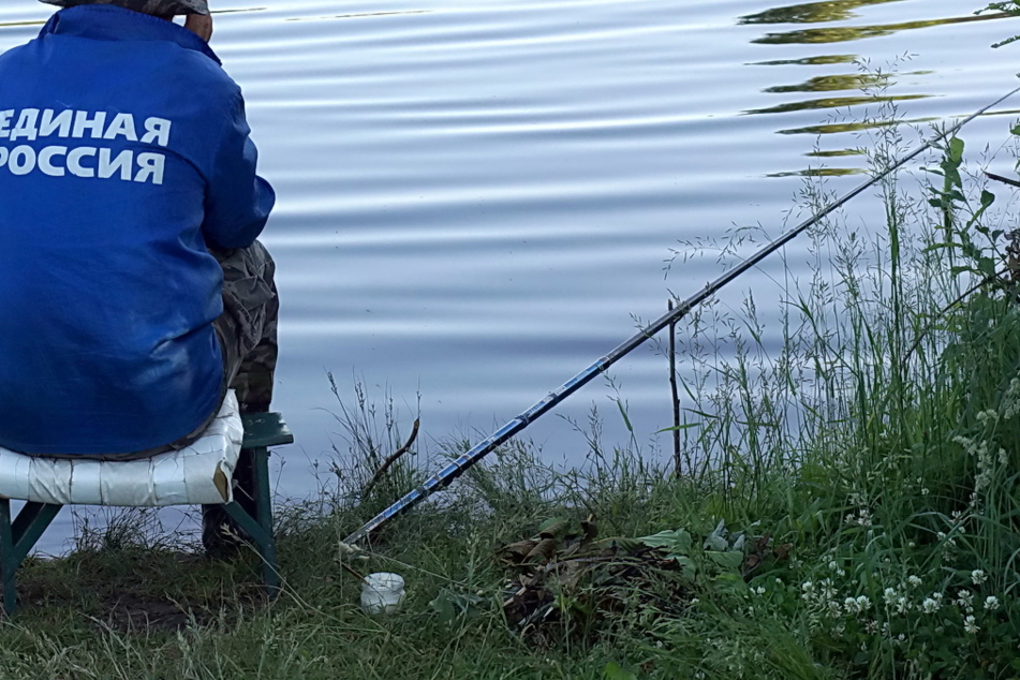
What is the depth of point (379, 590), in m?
4.457
